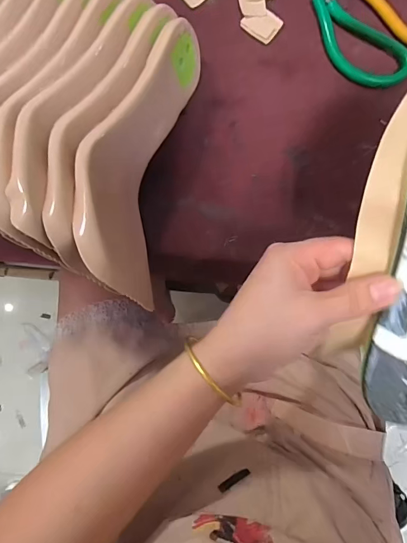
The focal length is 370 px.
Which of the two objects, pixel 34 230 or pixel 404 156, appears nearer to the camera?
pixel 404 156

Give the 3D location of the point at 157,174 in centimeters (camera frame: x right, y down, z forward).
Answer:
(-4.1, -8.5, 32.8)

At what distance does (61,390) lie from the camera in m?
0.391

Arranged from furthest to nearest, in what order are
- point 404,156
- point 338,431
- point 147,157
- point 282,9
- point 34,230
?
point 338,431
point 282,9
point 147,157
point 34,230
point 404,156

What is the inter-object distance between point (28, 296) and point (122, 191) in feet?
2.829

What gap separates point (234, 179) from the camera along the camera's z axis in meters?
0.338

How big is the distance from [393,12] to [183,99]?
0.696ft

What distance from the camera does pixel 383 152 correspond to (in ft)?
0.712

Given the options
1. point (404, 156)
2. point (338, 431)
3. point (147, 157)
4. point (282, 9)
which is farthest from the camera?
point (338, 431)

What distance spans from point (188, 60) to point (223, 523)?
360mm

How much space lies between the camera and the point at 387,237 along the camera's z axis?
22.5 cm

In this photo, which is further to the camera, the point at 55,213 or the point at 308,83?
the point at 308,83

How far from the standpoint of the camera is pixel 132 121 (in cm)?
28.9

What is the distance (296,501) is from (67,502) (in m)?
0.180

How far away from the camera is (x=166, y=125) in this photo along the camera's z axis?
32.2 cm

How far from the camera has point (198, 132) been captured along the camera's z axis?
33.7 cm

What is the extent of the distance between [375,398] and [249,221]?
0.571ft

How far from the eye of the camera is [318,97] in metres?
0.333

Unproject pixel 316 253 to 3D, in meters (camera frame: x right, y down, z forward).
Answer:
(0.071, -0.011, 0.234)

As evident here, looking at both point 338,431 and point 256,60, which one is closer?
point 256,60

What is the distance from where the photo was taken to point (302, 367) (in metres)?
0.373

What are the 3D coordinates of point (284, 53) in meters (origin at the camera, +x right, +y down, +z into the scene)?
(0.076, -0.202, 0.345)

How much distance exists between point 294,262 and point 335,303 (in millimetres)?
35
